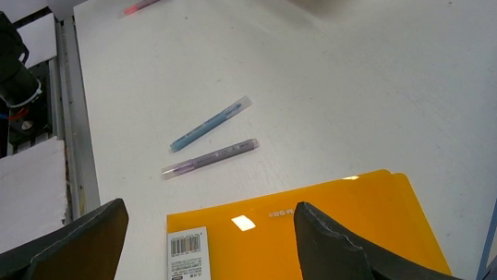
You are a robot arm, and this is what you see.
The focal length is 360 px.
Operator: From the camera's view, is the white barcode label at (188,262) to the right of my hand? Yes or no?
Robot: No.
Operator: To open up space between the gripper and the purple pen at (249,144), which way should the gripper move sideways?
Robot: Left.
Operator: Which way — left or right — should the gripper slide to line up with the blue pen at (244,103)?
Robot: Right.
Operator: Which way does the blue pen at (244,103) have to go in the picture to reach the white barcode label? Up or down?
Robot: Down.
